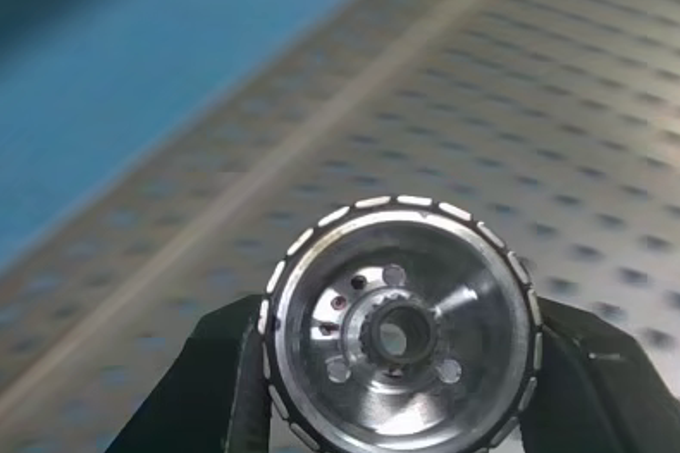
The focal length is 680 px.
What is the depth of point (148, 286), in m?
0.227
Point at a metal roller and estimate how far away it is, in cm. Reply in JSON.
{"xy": [398, 316], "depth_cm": 9.9}
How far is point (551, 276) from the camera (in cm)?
20.5
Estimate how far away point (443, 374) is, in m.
0.098
